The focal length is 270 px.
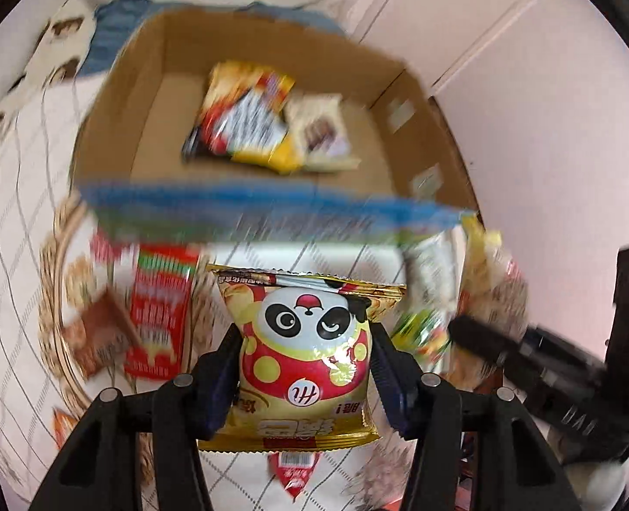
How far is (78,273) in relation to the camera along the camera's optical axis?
0.181 m

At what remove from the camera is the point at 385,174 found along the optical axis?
344 millimetres

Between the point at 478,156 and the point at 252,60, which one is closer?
the point at 252,60

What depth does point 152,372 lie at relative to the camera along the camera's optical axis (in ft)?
0.627

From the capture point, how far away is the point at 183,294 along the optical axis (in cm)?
21.5

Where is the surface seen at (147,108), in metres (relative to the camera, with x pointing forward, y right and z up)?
(0.236, -0.197, 0.177)

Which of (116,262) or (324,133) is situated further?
(324,133)

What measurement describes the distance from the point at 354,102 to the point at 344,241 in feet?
0.816

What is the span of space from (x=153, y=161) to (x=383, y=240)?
0.872 ft

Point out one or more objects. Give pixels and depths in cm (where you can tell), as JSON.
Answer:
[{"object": "brown packet", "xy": [94, 336], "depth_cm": 17.6}, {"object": "red packet", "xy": [160, 310], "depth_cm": 20.5}, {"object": "patterned tablecloth", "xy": [8, 206]}, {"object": "pink wall", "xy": [555, 136]}, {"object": "open cardboard box", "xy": [259, 54], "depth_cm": 26.9}]

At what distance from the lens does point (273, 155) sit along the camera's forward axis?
0.263 m

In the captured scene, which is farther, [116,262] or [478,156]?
[478,156]

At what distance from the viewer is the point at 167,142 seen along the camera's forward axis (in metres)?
0.245

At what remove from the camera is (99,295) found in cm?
18.6

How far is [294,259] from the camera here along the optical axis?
0.261 meters

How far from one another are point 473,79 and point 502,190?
897 mm

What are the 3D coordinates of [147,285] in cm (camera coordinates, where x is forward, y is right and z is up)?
(20.5, -15.0, -2.7)

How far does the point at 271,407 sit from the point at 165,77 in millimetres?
394
